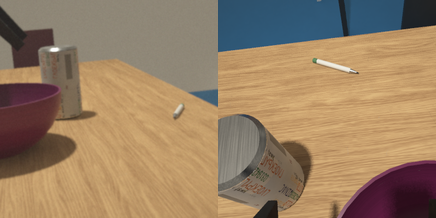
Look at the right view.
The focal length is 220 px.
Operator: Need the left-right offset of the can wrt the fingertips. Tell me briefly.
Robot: That's 3.2 in left.
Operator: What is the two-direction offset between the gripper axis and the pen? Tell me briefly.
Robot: Shift 1.3 in left and 3.7 in up.
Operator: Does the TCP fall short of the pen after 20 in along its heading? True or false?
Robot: False.
